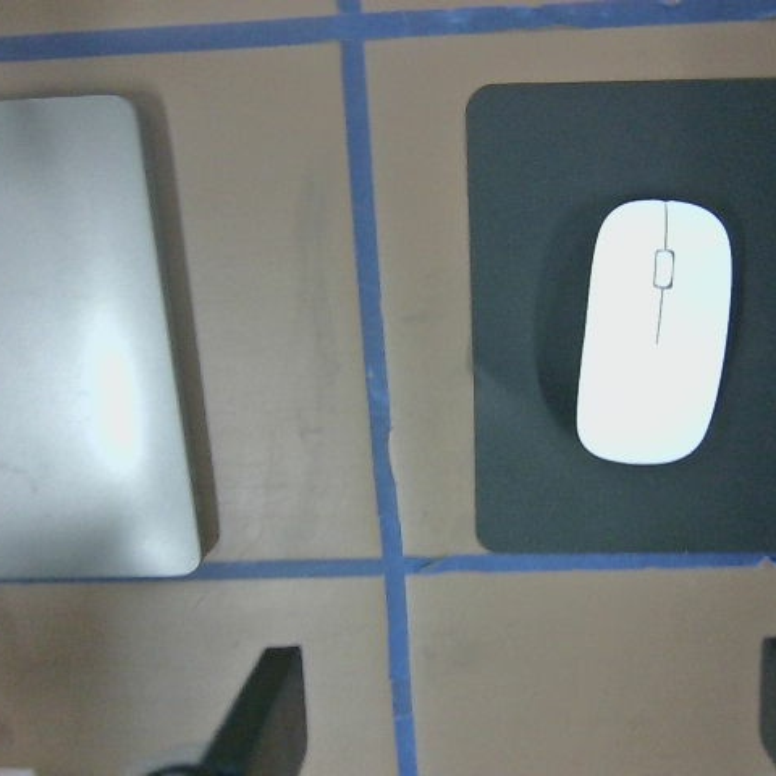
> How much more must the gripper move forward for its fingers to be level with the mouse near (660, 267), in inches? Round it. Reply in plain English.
Close to 6 inches.
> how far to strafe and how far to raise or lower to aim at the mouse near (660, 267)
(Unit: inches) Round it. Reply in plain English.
Needs 2 inches right and 4 inches up to point at the mouse near (660, 267).
